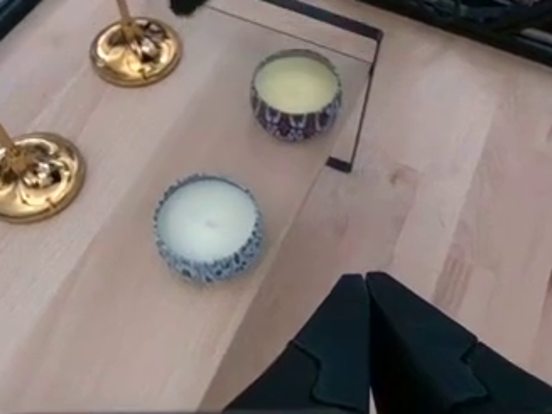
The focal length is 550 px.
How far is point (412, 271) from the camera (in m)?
0.502
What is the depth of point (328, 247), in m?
0.509
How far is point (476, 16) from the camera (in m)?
0.647
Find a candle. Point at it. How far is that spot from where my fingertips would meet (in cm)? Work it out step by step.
Where the fingertips would meet: pixel (358, 291), depth ≈ 11.0 cm
Candle: pixel (208, 218), depth ≈ 31.3 cm
Ahead = object depth - fingertip depth = 31.3 - 11.0 = 20.3 cm
Right of the fingertips ≈ -6.7 cm
Down from the fingertips ≈ -0.6 cm
Straight-line distance = sqrt(ahead^2 + right^2 + down^2) = sqrt(20.3^2 + (-6.7)^2 + (-0.6)^2) = 21.4 cm
